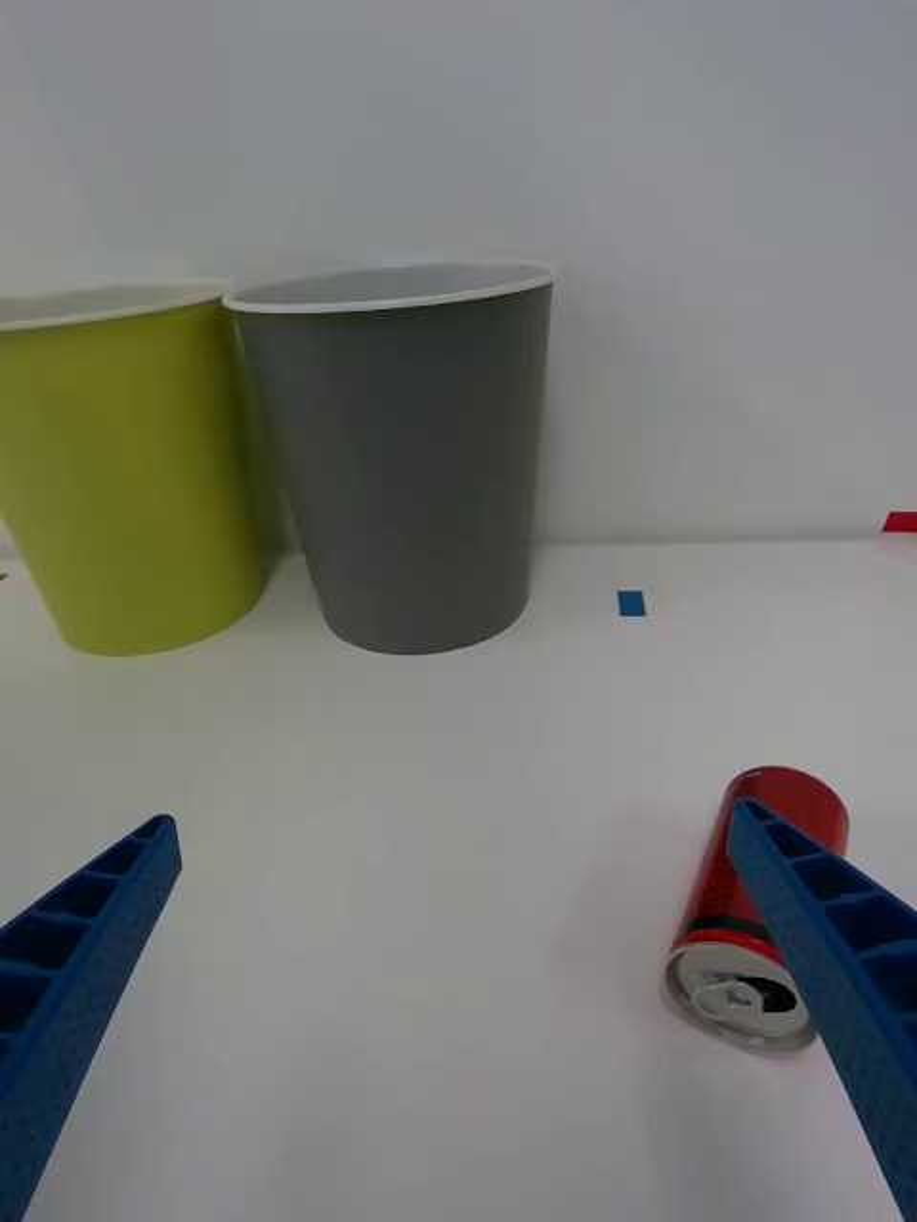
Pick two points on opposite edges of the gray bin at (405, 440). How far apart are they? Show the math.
Actual size ≈ 28.3 cm
Edges: (387, 267), (413, 652)
Size in the image = √((413 - 387)² + (652 - 267)²) = 386 px
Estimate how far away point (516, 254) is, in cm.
53.9
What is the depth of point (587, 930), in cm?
31.8
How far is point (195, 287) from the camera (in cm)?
55.7
